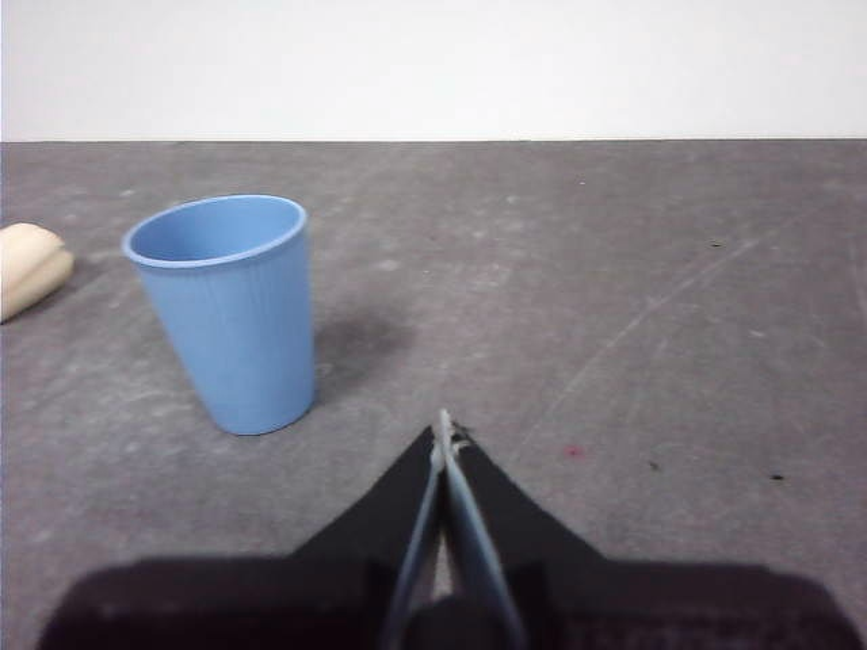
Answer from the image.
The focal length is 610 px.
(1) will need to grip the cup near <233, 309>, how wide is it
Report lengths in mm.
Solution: 69 millimeters.
